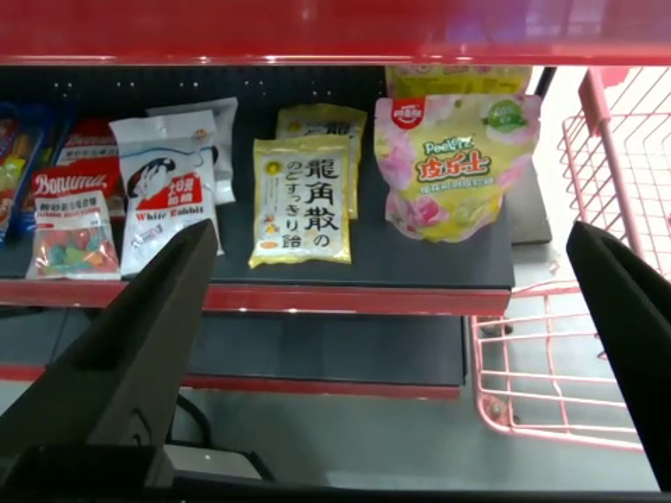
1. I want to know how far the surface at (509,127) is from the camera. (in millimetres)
464 millimetres
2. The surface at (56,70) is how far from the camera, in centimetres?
67.7 centimetres
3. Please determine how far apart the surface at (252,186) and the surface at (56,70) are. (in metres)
0.336 metres
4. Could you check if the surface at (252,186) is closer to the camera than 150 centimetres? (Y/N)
Y
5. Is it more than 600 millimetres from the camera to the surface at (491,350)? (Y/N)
Y
